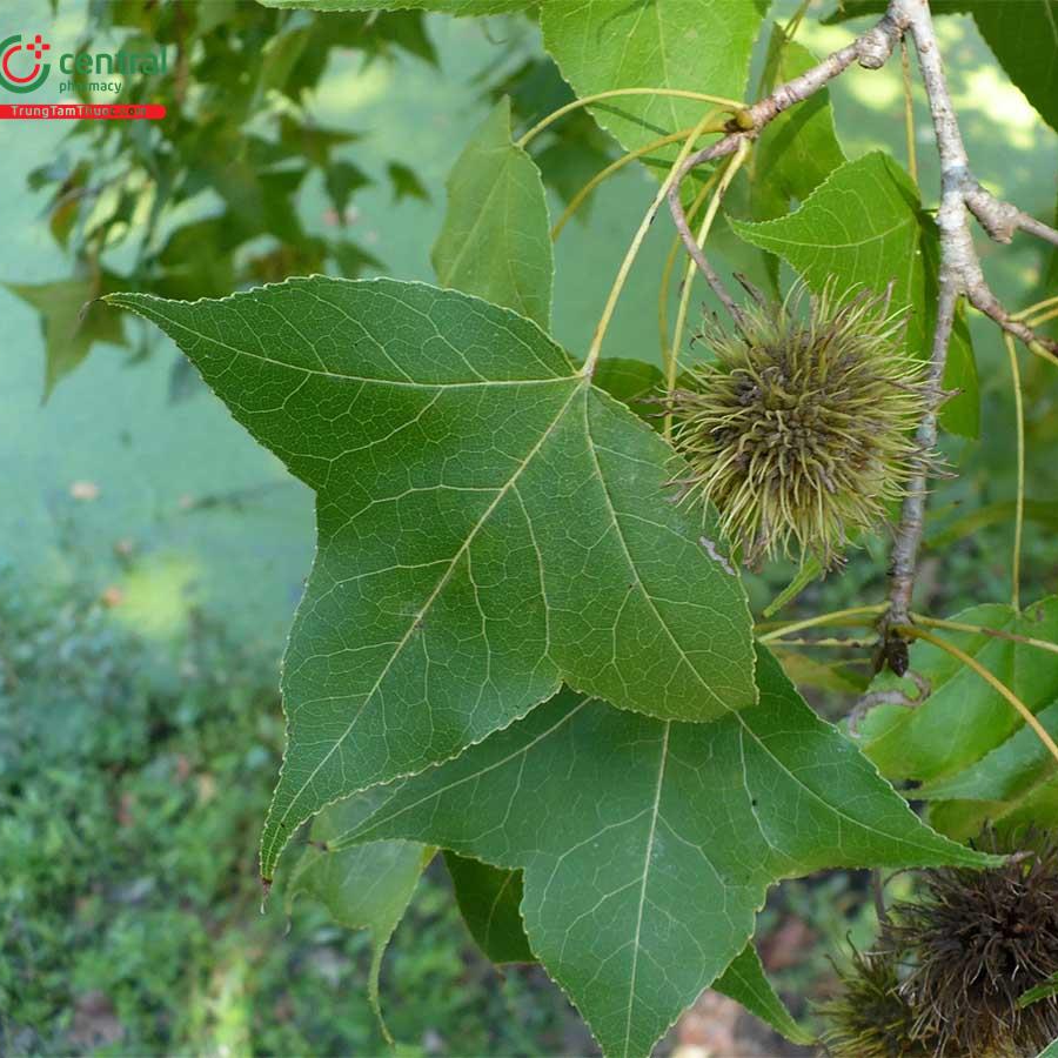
1. How long would a straight line from the spiky seed pod at column 802, row 421 to the green leaf at column 459, row 530 be in centimetres? Just the number.
4.9
2. What's the camera's distance to the green leaf at column 459, row 530 in centimetres? Just the number.
26.1
3. Which is closer to the camera if you compare the point at column 692, row 573 and the point at column 1046, row 836?
point at column 692, row 573
4. How much distance separates the camera from the spiky seed pod at column 802, row 421 in centimetres? Just the number.
27.1
5. Find the depth of the point at column 416, row 443. Use centimetres. Just the number.
26.2
6. Give me the range from the camera to the point at column 697, row 517. Use centimetres. Just the number.
26.4
7. What is the direct line distance between the point at column 697, row 517 and the point at column 416, row 443 in centimetres? Just the number.
3.8
